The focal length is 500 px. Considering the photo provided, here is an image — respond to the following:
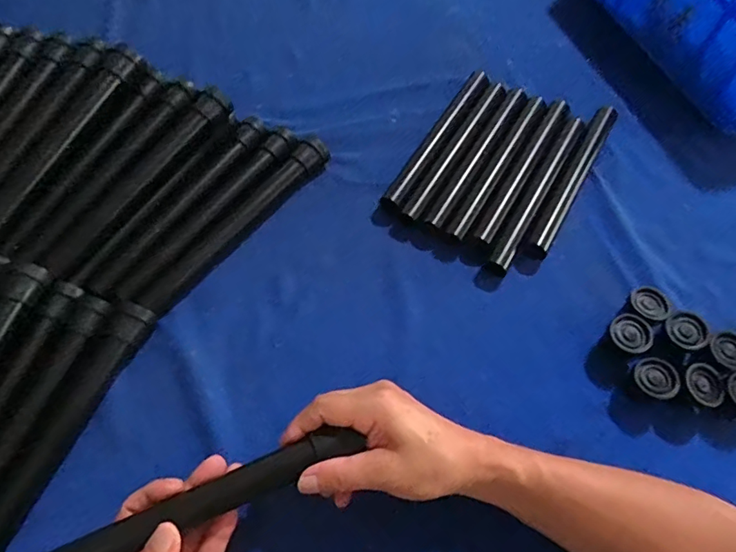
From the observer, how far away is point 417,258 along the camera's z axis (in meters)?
0.495

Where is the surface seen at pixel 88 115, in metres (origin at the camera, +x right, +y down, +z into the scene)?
(-0.279, -0.160, 0.494)

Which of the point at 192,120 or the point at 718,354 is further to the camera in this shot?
the point at 192,120

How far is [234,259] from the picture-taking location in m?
0.490

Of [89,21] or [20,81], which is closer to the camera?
[20,81]

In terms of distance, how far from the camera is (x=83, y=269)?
46.4cm

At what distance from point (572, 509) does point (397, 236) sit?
11.17 inches

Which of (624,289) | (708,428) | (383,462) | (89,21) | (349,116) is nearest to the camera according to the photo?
(383,462)

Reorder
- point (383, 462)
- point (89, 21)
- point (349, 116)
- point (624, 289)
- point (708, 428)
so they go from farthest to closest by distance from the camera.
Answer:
point (89, 21) > point (349, 116) > point (624, 289) > point (708, 428) > point (383, 462)

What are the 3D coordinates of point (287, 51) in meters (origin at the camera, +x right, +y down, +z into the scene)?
(-0.102, -0.282, 0.625)

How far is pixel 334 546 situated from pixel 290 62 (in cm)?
53.4

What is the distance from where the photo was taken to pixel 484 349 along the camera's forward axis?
0.460m

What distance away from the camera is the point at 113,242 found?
48.1 cm

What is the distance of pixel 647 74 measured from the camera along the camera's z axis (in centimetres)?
64.3

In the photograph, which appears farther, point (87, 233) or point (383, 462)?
point (87, 233)

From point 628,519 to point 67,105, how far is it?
60.4 centimetres

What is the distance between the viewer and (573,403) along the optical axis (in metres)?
0.439

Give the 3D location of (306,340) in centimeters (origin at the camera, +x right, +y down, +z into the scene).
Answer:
(-5.7, 6.0, 46.1)

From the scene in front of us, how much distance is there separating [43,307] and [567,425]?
0.470 meters

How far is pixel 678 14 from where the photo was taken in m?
0.539

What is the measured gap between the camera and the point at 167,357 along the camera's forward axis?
1.461ft

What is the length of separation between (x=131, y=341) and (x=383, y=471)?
0.845 ft

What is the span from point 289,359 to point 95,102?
0.324 m
